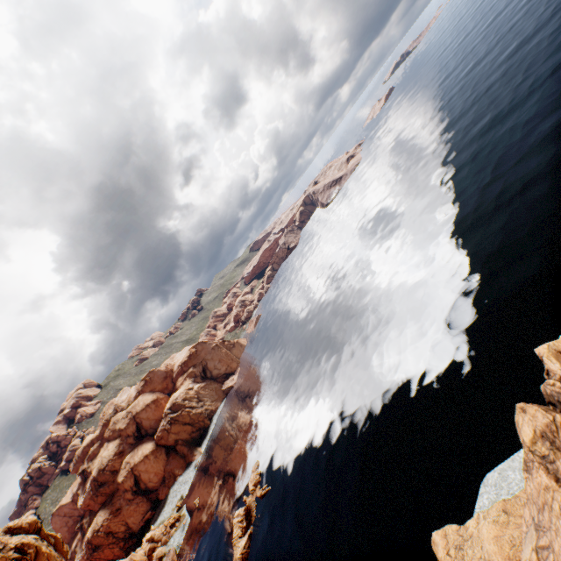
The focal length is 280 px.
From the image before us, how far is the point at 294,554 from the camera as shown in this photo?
1390 inches

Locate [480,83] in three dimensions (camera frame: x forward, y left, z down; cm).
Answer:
(7112, -5079, -4990)

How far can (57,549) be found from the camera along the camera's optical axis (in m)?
40.3

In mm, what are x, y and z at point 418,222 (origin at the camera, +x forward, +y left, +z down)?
(57250, -28178, -11897)

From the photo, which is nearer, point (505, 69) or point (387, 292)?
point (387, 292)

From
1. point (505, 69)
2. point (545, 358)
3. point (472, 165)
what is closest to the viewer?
point (545, 358)

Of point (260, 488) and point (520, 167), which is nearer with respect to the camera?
point (520, 167)

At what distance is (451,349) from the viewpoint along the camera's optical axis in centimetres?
3325

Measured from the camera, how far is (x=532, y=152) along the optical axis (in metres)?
40.9

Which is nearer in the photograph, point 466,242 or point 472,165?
point 466,242

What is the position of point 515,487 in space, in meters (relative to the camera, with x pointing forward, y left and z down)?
(20.89, -17.53, 15.44)

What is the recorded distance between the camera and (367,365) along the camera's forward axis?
44594 millimetres

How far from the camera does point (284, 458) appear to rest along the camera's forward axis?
4931 cm

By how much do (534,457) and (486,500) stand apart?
1286cm

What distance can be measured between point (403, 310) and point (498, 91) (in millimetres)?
55637

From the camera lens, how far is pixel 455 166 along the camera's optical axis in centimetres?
5775

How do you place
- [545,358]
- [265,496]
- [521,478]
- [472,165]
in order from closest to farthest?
[545,358]
[521,478]
[265,496]
[472,165]

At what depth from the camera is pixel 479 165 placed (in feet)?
166

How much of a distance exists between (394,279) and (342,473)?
3294 centimetres

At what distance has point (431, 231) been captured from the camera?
168 ft

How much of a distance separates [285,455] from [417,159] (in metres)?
79.2

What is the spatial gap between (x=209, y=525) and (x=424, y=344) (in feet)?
191

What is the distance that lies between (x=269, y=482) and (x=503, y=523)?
39.4 m
